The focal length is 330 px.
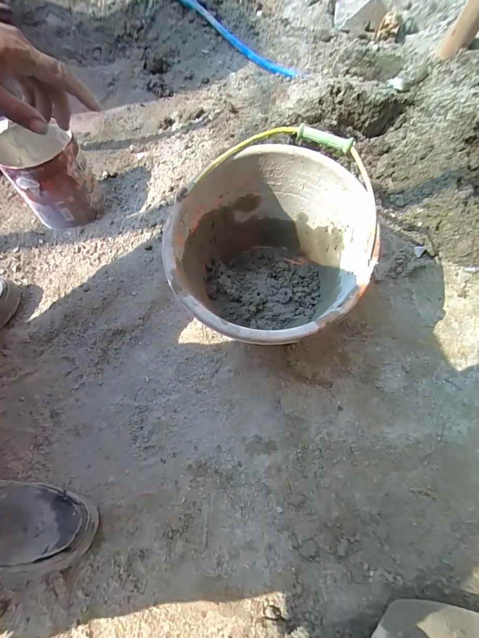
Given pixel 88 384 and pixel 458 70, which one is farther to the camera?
pixel 458 70

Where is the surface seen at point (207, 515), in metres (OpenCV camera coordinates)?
(-0.046, 0.281, 0.470)

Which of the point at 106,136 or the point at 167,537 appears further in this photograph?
the point at 106,136

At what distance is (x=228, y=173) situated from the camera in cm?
48.4

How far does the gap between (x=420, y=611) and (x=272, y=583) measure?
188 mm

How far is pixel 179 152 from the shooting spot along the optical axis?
2.486ft

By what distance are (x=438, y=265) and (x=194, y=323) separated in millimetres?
481

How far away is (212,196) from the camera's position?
1.619 feet

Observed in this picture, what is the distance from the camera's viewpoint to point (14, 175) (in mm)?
628

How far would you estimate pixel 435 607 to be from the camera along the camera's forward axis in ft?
1.372

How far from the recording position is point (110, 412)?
21.36 inches

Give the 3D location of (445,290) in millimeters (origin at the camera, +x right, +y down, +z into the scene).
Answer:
(384, -53, 613)

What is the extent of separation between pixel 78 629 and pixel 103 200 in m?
0.769

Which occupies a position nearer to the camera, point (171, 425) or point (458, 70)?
point (171, 425)

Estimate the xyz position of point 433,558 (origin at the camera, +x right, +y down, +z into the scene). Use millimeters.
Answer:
(269, 331, 455)

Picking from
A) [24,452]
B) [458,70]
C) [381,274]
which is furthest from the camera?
[458,70]

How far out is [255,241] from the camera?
618 millimetres

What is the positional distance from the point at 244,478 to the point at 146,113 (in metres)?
0.980

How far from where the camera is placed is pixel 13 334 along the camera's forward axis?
2.014 feet

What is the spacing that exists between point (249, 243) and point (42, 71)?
1.229 ft

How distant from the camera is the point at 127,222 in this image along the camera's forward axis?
28.65 inches

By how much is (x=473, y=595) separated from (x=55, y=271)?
88.6 cm

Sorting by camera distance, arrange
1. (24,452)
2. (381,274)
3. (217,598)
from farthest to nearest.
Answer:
(381,274) > (24,452) > (217,598)
